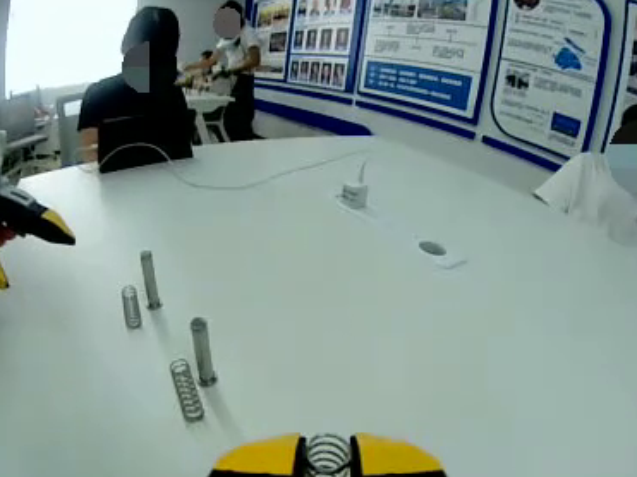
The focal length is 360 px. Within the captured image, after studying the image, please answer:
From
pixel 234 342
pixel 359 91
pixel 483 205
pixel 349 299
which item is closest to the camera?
pixel 234 342

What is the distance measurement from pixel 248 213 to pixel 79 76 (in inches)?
178.77

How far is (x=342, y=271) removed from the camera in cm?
41.7

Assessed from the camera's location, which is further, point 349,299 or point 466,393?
point 349,299

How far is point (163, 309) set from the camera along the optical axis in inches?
12.71

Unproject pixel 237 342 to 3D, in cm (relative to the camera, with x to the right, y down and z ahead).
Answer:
(-7.0, 8.8, 29.7)

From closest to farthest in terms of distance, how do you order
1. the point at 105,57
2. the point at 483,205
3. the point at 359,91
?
the point at 483,205 < the point at 359,91 < the point at 105,57

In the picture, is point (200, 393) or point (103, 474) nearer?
point (103, 474)

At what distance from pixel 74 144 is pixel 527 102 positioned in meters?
2.369

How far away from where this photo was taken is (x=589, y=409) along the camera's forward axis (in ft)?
0.789

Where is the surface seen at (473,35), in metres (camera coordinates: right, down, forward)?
(0.991, -1.357, 1.951)

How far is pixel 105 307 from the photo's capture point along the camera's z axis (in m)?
0.311

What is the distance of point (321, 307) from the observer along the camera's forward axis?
35.3cm

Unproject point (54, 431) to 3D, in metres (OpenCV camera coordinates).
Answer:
(-0.192, 0.132, 0.180)

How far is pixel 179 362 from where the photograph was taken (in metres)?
0.249

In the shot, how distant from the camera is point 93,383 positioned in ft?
0.747

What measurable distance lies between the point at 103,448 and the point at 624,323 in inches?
24.14

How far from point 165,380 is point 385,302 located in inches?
9.06

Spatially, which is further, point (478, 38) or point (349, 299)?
point (478, 38)

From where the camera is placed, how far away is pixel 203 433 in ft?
0.691

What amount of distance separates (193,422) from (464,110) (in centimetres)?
244.3

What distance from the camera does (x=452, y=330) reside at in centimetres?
33.8

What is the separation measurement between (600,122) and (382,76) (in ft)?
5.652
